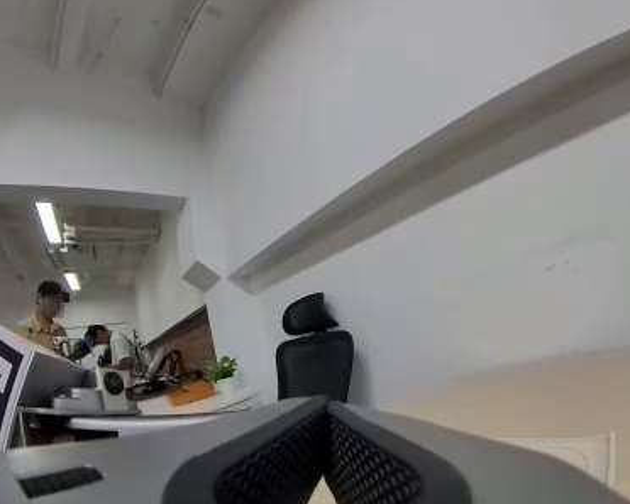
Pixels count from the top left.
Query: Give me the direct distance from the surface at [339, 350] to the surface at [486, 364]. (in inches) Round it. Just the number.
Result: 22
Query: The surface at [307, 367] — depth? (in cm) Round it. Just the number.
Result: 111
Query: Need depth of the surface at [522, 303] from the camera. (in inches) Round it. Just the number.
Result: 24
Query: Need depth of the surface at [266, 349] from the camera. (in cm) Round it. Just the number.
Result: 155
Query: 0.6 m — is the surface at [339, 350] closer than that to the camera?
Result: nope
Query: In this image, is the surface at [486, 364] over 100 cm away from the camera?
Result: nope
